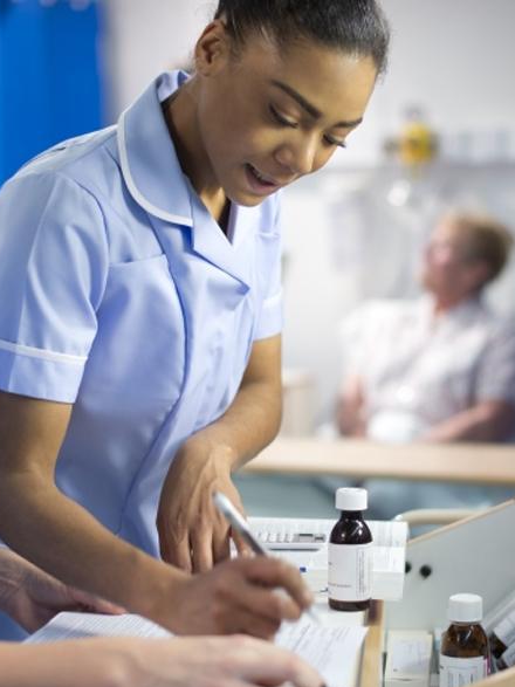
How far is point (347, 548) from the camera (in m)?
1.43
